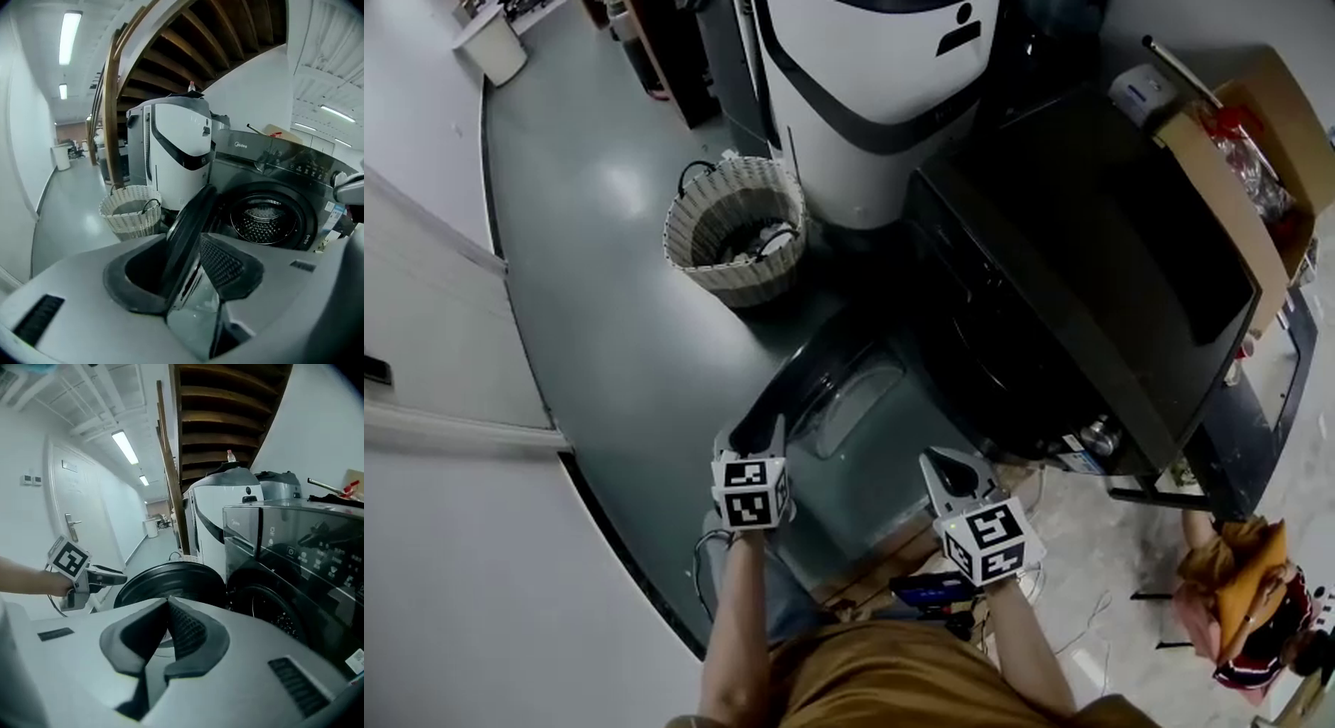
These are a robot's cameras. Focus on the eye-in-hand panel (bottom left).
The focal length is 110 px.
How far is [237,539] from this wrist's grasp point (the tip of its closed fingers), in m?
0.306

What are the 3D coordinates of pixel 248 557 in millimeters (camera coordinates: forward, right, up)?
(286, 190, -33)

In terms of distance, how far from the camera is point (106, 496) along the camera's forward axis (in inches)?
65.42

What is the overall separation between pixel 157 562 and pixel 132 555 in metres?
0.896

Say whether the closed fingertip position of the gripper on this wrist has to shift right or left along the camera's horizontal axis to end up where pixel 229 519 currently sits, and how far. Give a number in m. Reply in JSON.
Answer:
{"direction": "right", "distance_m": 0.185}

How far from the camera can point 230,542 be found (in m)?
0.387

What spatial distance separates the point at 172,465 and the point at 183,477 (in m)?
0.271

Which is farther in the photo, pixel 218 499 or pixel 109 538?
pixel 109 538

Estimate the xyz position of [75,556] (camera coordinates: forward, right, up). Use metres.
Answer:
(0.144, -0.197, -0.021)

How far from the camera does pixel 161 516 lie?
164.96 inches

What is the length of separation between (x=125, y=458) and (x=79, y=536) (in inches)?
95.52

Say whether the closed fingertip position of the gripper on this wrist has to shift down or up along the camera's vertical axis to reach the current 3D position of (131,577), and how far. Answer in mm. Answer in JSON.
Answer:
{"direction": "down", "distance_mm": 471}

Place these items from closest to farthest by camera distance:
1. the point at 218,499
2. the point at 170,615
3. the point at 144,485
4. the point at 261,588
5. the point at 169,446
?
the point at 170,615 < the point at 261,588 < the point at 218,499 < the point at 169,446 < the point at 144,485

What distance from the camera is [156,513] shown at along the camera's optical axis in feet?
13.994

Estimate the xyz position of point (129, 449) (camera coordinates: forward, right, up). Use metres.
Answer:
(1.449, -0.929, 1.823)

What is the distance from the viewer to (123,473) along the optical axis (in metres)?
2.611

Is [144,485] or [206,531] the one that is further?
[144,485]

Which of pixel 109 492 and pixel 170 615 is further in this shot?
pixel 109 492

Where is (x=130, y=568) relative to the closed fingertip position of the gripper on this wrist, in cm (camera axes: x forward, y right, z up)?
(181.4, -97.7, -39.2)

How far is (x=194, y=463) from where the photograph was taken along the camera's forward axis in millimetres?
1252

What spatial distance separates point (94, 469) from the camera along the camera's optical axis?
1.247 meters

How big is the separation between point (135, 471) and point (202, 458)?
2788 millimetres

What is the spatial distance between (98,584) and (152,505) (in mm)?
4437

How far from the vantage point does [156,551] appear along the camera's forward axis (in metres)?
2.561

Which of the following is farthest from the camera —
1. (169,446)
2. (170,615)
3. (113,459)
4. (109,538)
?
(113,459)

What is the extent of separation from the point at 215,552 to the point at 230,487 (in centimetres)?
44.8

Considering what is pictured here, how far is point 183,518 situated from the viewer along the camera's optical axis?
1.671 metres
